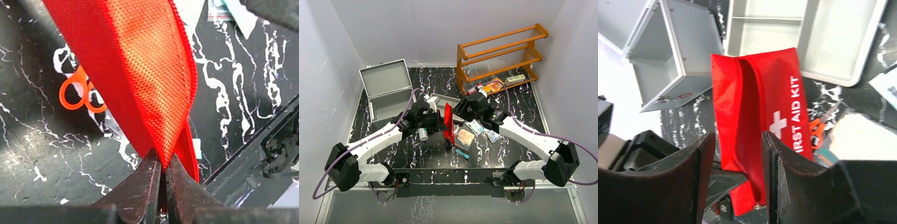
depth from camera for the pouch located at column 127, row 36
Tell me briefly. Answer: 104 mm from the camera.
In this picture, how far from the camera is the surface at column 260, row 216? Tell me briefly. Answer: 32 mm or so.
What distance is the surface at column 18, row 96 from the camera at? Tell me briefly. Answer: I'd estimate 232 mm.
